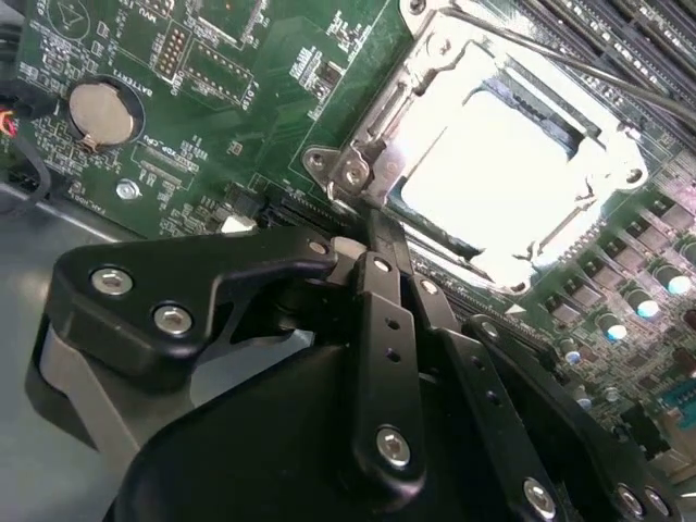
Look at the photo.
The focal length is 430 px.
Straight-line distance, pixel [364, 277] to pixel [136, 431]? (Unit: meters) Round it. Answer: About 0.06 meters apart.
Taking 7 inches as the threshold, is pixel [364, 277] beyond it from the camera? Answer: no
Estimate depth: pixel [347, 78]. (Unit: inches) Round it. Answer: It's roughly 5 inches from the lens.
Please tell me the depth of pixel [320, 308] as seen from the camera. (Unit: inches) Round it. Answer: I'd estimate 4 inches.
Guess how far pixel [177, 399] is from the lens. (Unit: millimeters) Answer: The depth is 69 millimeters.
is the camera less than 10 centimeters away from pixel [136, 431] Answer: yes
